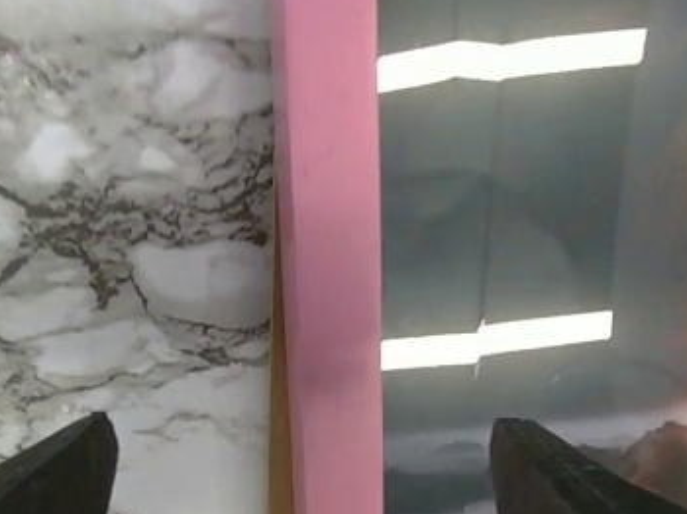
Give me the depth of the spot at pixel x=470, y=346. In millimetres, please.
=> 215
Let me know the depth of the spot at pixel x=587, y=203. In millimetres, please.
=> 213
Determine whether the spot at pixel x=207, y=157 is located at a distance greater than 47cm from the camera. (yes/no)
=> no
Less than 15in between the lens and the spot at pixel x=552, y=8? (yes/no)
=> yes
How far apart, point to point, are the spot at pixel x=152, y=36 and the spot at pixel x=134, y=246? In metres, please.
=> 0.049
